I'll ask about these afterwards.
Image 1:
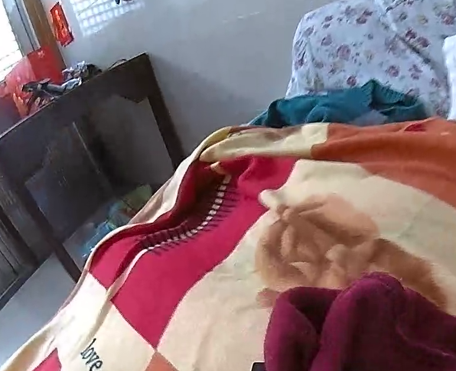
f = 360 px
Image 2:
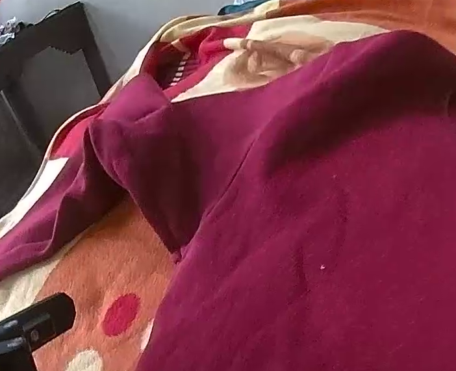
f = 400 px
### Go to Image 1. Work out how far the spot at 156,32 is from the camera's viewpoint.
~1551 millimeters.

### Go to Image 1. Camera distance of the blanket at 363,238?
~285 millimeters.

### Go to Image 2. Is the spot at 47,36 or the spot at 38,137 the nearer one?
The spot at 47,36.

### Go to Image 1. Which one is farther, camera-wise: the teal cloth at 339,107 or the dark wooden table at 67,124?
The dark wooden table.

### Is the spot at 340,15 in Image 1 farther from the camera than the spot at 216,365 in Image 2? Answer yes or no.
Yes.

